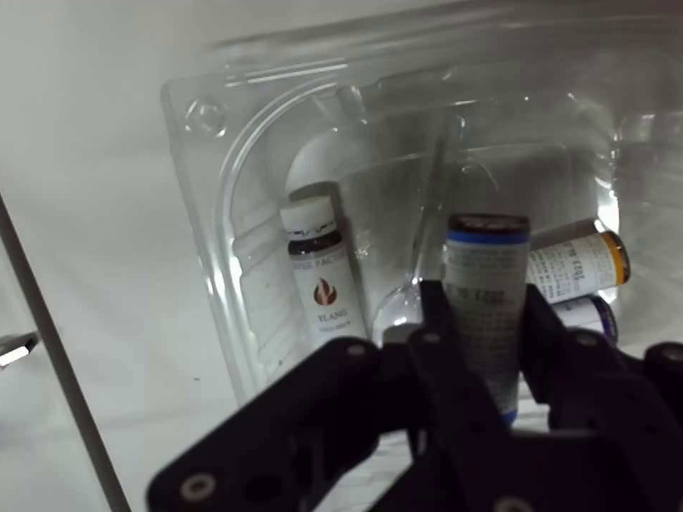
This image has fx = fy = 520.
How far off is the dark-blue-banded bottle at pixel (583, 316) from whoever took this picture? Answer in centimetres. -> 21.1 cm
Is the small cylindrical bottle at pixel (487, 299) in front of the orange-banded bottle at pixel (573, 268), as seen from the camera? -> Yes
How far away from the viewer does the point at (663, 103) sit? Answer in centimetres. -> 20.8 cm
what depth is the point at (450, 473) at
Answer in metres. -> 0.079 m
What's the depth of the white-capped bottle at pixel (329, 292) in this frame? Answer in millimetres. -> 218 mm
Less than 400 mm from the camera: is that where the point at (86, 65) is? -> Yes
